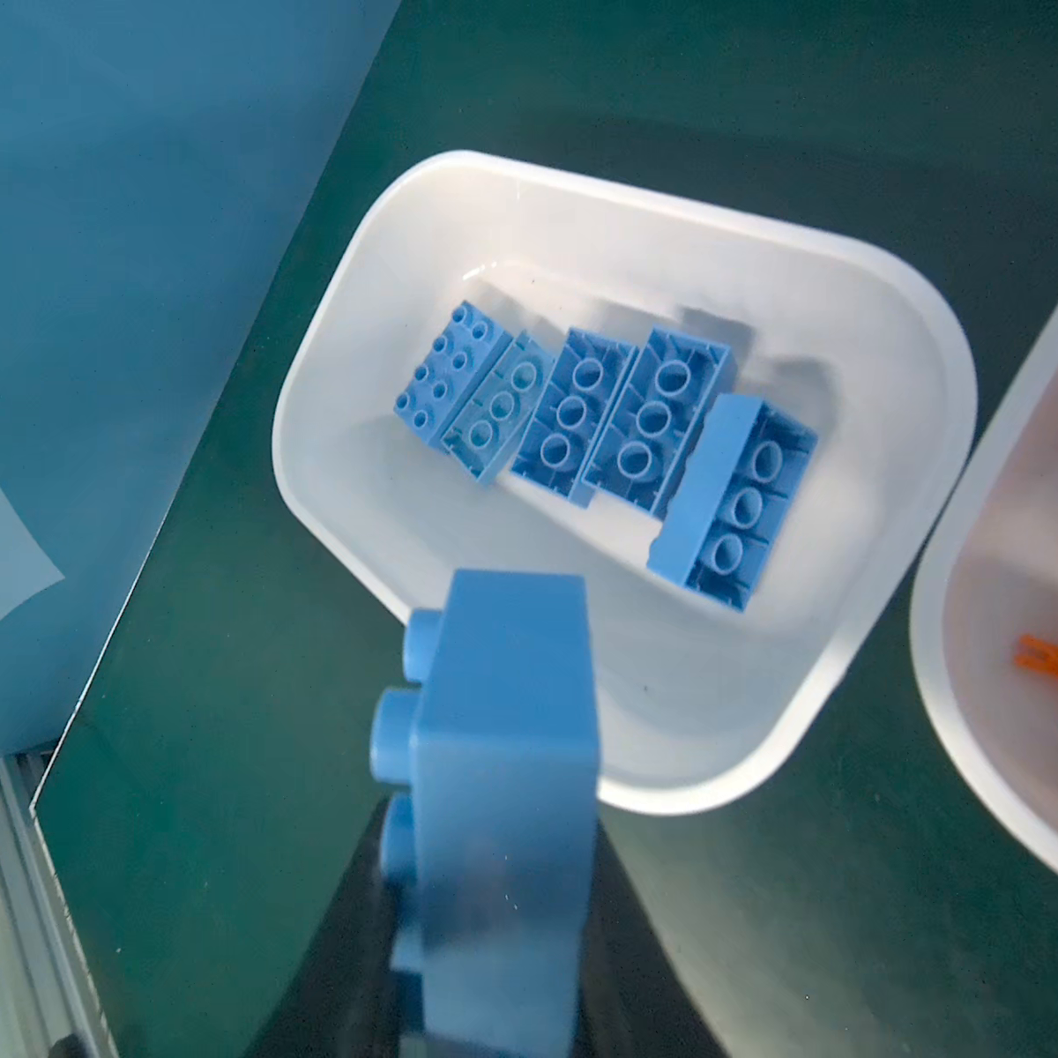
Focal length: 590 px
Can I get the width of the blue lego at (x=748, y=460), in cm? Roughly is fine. 4 centimeters
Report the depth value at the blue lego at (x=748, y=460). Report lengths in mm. 194 millimeters
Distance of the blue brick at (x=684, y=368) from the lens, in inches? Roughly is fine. 9 inches
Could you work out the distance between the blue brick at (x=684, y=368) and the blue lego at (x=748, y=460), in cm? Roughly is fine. 4 centimeters
